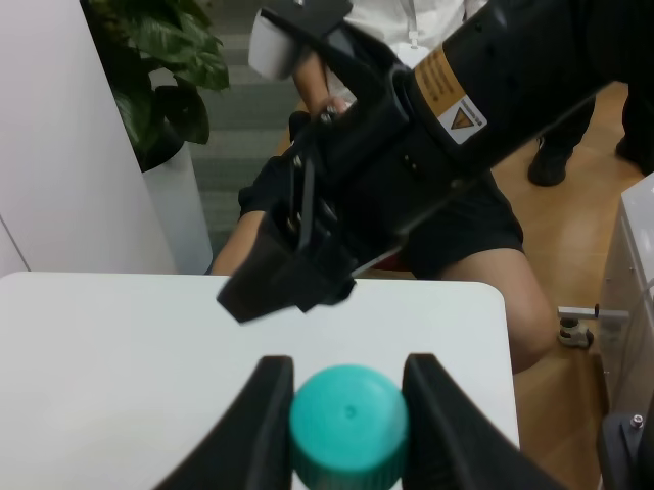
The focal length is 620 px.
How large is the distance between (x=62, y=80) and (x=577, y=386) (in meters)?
1.28

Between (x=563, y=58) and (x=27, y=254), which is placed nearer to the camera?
(x=563, y=58)

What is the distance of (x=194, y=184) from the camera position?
172.7 cm

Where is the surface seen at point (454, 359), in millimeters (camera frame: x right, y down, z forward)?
(107, 99, 551)

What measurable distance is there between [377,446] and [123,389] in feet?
1.70

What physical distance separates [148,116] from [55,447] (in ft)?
3.32

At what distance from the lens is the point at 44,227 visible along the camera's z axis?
83.6 centimetres

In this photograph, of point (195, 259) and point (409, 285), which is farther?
point (195, 259)

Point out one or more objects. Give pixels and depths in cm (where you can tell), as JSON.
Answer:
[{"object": "seated person", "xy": [480, 256], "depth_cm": 93.2}, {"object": "potted plant", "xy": [165, 71]}]

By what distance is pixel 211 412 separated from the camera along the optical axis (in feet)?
1.76

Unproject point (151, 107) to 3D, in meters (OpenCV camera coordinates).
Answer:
(-0.416, -0.324, 1.428)

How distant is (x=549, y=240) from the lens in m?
1.94

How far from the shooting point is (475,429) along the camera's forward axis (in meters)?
0.09

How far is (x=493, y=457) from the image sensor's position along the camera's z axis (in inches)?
3.34

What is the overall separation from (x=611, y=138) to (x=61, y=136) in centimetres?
210.2

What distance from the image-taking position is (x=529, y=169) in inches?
87.36

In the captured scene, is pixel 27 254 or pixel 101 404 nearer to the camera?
pixel 101 404

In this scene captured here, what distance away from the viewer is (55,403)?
56.6cm
